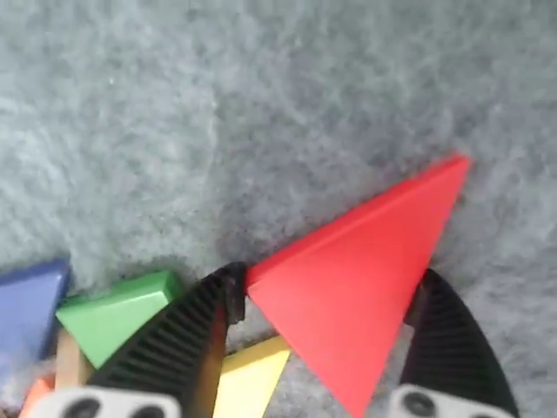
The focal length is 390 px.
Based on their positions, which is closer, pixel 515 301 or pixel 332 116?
pixel 332 116

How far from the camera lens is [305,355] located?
0.117 metres

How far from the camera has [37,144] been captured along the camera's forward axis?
0.331 ft

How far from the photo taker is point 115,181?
0.343ft

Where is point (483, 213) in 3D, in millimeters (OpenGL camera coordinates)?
(52, -1, -105)

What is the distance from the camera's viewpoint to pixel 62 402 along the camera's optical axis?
0.070 metres

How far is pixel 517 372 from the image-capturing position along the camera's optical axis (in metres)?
0.128

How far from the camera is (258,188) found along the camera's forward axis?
104mm

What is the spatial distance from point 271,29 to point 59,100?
0.178 ft

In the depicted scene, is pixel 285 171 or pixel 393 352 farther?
pixel 393 352

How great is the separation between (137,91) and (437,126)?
73 mm

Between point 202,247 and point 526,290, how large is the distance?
95 mm

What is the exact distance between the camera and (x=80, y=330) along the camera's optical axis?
0.377 ft

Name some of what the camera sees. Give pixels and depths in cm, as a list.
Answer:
- red triangle (357, 270): 10.5 cm

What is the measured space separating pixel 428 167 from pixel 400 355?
0.204 ft

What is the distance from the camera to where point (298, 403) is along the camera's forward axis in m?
0.138

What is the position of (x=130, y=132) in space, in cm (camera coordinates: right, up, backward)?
(-3.9, 1.9, -9.9)

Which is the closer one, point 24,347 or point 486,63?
point 486,63
